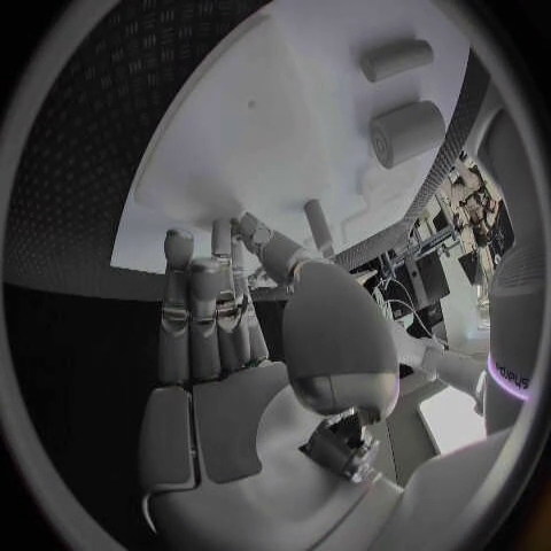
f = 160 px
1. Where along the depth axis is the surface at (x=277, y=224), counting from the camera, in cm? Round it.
Roughly 15cm.
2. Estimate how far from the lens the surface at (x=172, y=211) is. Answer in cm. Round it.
10cm, roughly.
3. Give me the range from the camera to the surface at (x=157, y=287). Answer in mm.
216mm, roughly.
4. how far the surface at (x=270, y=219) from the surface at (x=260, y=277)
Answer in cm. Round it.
14cm
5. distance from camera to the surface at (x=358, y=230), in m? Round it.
It's roughly 0.26m from the lens.
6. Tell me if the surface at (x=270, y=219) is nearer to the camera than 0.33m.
yes
